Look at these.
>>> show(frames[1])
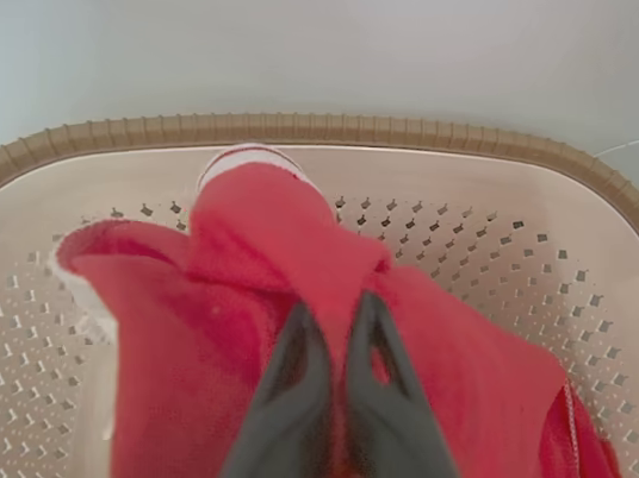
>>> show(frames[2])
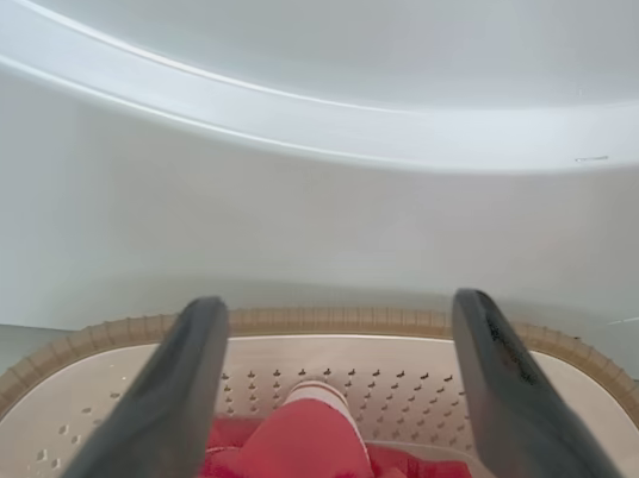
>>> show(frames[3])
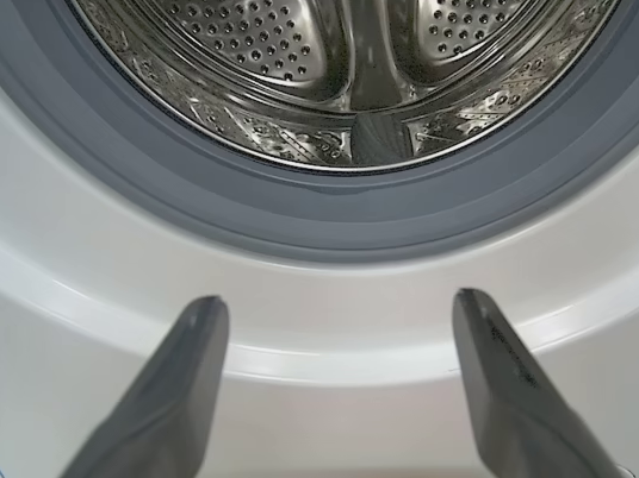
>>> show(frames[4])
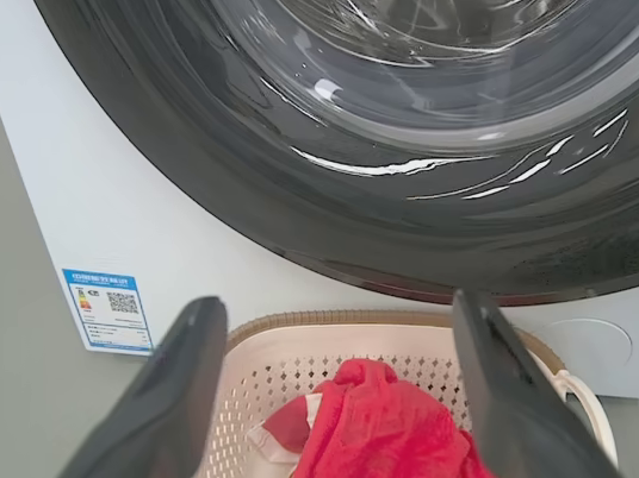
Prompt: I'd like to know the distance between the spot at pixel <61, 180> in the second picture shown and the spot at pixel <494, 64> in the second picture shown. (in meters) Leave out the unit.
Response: 0.141

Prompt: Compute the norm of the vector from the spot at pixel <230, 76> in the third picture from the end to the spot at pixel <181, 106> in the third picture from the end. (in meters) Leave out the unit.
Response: 0.016

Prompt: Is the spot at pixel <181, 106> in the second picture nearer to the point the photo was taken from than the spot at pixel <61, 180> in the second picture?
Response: Yep.

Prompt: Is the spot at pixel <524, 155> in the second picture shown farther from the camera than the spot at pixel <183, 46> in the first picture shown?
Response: Nope.

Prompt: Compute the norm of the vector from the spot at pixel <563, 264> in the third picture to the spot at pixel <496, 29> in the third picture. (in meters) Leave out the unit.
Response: 0.291

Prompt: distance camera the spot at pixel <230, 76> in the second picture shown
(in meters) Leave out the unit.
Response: 0.167

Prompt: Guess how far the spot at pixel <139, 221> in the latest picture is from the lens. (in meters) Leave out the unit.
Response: 0.453

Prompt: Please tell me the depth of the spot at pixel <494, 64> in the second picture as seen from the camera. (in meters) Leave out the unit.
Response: 0.160

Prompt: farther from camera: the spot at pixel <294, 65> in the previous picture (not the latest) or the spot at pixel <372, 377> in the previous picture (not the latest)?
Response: spot at pixel <294, 65> in the previous picture (not the latest)

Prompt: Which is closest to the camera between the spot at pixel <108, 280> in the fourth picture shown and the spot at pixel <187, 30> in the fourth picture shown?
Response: spot at pixel <187, 30> in the fourth picture shown

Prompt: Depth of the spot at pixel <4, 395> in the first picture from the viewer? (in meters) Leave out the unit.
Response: 0.234

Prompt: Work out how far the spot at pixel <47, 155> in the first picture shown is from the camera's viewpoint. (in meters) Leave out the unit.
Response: 0.210

